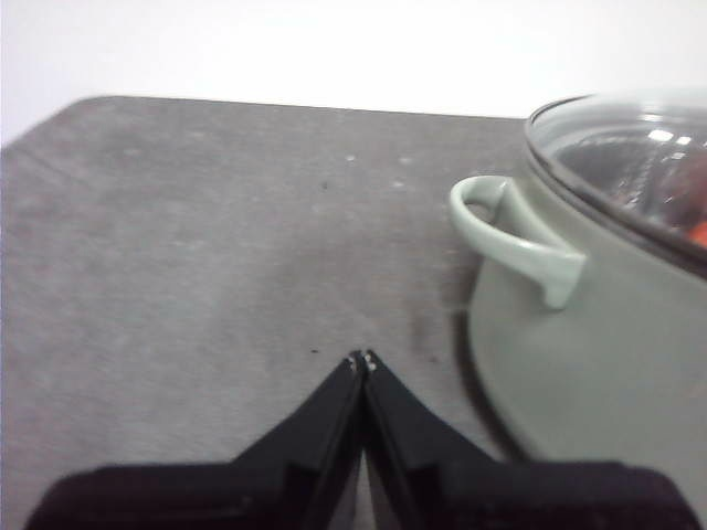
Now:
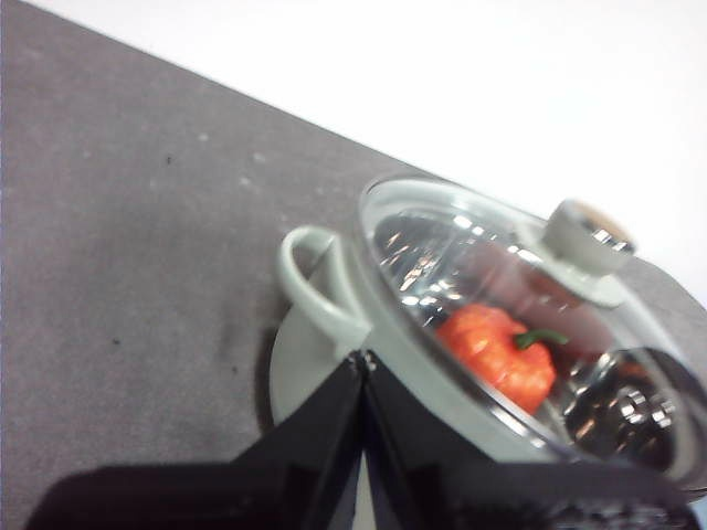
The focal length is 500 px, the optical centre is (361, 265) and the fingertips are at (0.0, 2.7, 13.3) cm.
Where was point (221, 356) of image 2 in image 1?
[417, 348]
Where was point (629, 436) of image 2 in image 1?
out of view
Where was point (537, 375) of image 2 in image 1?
out of view
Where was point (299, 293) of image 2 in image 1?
[486, 237]
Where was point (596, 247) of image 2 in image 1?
out of view
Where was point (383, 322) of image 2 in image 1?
[601, 245]
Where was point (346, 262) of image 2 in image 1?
[530, 200]
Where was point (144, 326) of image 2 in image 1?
[336, 332]
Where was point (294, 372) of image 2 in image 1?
[502, 341]
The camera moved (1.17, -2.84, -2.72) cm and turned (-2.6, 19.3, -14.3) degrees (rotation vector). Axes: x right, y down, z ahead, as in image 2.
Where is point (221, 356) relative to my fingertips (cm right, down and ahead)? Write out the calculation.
In image 1: (417, 348)
Lens distortion: small
Without the rotation = (417, 348) rotated by (2.6, -19.3, 14.3) degrees = (228, 317)
Parallax in y = 317 - 356 = -39 px
Pixels from centre = 317 - 265 = 52 px
Depth = (focal length · move down - pixels from centre · move ahead) / parallax = (500 · (-2.84) - 52 · (-2.72)) / (-39) = (-1420 - (-141.44)) / (-39) = -1278.56 / (-39) = 32.8 cm
Right of the camera = (x - centre x) · depth / focal length = (221 - 361) · 32.8 / 500 = -9.2 cm
Down from the camera = (y - centre y) · depth / focal length = (356 - 265) · 32.8 / 500 = 6.0 cm
From the fingertips = (right, down, depth) - fingertips = (-9.2, 6.0, 32.8) - (0.0, 2.7, 13.3) = (-9.2, 3.3, 19.5) cm
Would the fingertips close on that exact spot? no
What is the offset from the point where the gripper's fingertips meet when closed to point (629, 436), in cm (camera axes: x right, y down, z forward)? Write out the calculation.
In image 1: out of view, so can't triangulate
Depth by eye ≈ 31.6 cm
Right of the camera ≈ 16.7 cm
Down from the camera ≈ 10.7 cm
From the fingertips = (right, down, depth) - fingertips = (16.7, 10.7, 31.6) - (0.0, 2.7, 13.3) = (16.7, 8.0, 18.3) cm
Would the fingertips close on that exact spot? no
